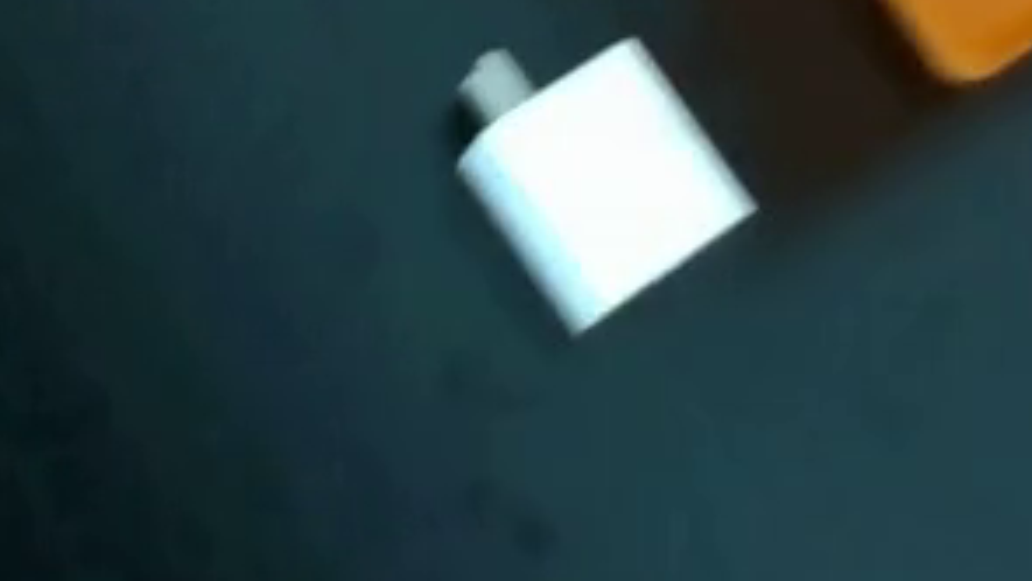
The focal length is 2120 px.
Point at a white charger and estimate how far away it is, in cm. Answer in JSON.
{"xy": [599, 173], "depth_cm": 49.8}
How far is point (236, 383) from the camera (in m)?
0.487
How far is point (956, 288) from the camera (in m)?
0.550
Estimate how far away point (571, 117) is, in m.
0.499
